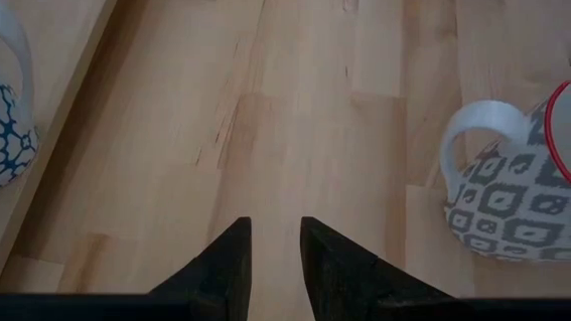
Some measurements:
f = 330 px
Question: Which half of the photo should I crop off to keep the white handle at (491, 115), left or right?
(A) right
(B) left
Answer: B

Question: After the wrist spins the camera 360 degrees about its viewing axis, where does the grey-patterned mug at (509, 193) appear, right or left?
(A) left
(B) right
Answer: B

Question: To slide the white handle toward the centre of the photo, which side of it should you push on, right or left?
(A) left
(B) right
Answer: B

Question: Using top-left origin pixel coordinates, which of the white handle or the grey-patterned mug has the maximum vertical coordinate?
(A) the white handle
(B) the grey-patterned mug
Answer: B

